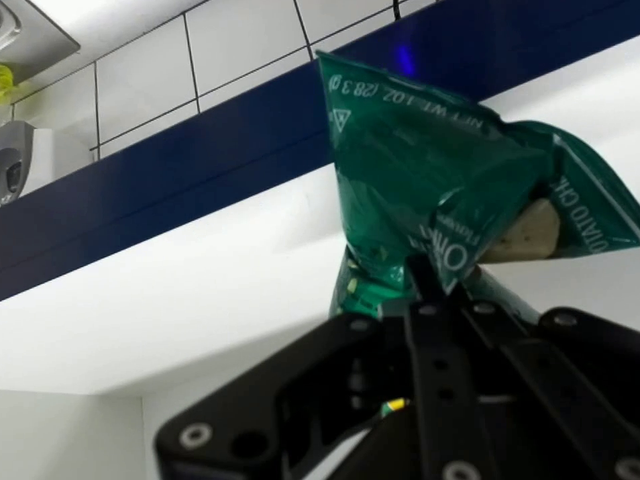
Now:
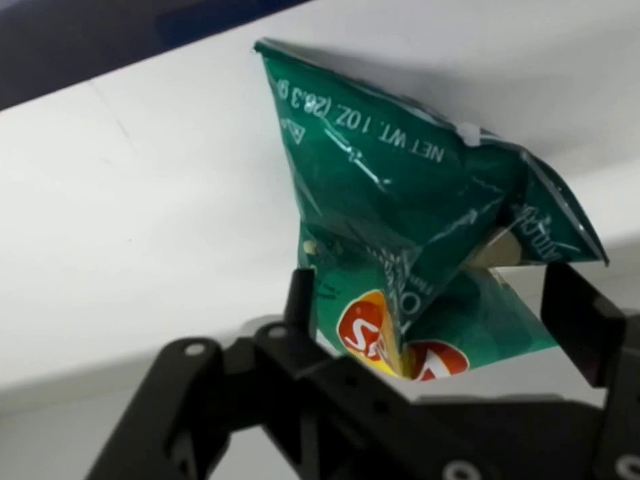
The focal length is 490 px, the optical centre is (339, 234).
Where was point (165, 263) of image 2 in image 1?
[300, 270]
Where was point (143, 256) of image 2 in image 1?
[287, 267]
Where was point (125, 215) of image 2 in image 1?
[285, 245]
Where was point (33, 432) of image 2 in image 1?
[172, 405]
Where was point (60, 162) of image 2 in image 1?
[259, 221]
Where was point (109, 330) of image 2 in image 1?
[246, 320]
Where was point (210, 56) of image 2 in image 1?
hidden
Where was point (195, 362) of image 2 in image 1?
on the gripper
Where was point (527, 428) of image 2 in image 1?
on the gripper
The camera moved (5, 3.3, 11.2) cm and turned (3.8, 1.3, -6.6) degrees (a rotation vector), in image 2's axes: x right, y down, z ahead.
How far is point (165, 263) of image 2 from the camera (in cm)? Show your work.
Match in image 1: (300, 270)
Lens distortion: small
Without the rotation = (300, 270) rotated by (-3.8, -1.3, 6.6) degrees = (283, 297)
Shift in x = 283 - 165 = 118 px
Pixels from centre = 283 - 339 = -56 px
Depth = (focal length · move right - pixels from centre · move ahead) / shift = (490 · 5 - (-56) · 11.2) / 118 = (2450 - (-627.2)) / 118 = 3077.2 / 118 = 26.1 cm
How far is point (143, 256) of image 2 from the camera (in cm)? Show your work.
Match in image 1: (287, 267)
Lens distortion: small
Without the rotation = (287, 267) rotated by (-3.8, -1.3, 6.6) degrees = (270, 293)
Shift in x = 270 - 143 = 127 px
Pixels from centre = 270 - 339 = -69 px
Depth = (focal length · move right - pixels from centre · move ahead) / shift = (490 · 5 - (-69) · 11.2) / 127 = (2450 - (-772.8)) / 127 = 3222.8 / 127 = 25.4 cm
